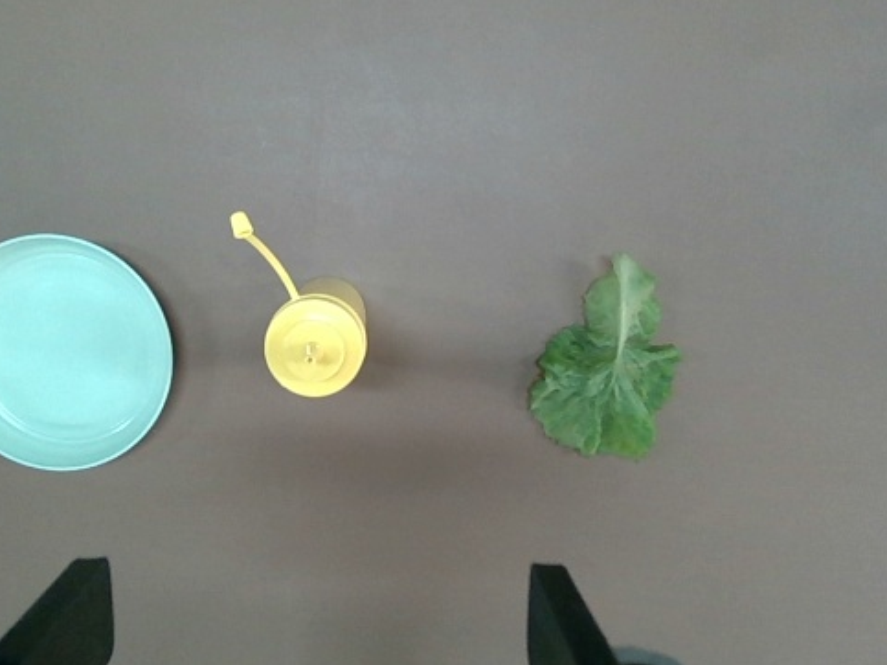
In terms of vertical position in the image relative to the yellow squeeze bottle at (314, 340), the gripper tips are further down.
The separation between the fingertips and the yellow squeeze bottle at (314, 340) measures 274 millimetres.
